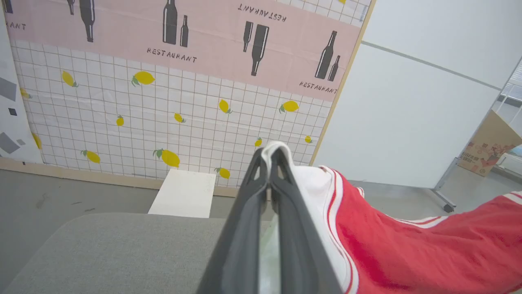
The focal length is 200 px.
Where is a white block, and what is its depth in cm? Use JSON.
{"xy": [184, 194], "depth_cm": 84.0}
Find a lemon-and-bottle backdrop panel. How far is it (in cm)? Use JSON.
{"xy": [163, 101], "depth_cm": 80.2}
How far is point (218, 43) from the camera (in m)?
0.73
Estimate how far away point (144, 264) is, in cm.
36.6
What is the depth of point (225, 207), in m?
1.01
